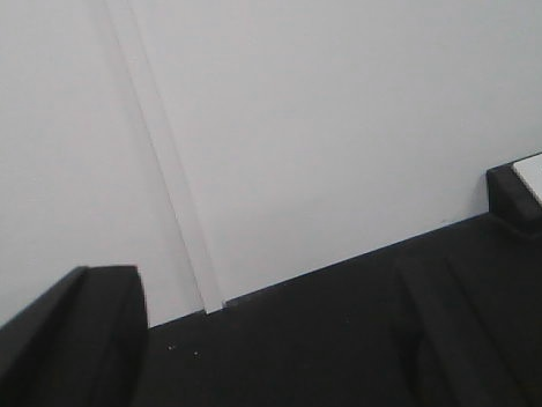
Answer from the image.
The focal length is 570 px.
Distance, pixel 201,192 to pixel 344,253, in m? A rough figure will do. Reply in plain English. Close to 0.23 m.
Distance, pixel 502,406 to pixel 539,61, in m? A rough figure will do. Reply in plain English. Close to 0.83 m.
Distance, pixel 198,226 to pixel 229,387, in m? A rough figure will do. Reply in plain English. Close to 0.21 m.
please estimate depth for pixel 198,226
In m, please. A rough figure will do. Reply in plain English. Depth: 0.75 m.
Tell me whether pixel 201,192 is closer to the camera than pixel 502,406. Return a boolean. false
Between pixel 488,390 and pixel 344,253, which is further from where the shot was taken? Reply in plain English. Pixel 344,253 is the farther one.
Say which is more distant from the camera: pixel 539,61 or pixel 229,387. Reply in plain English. My answer is pixel 539,61.
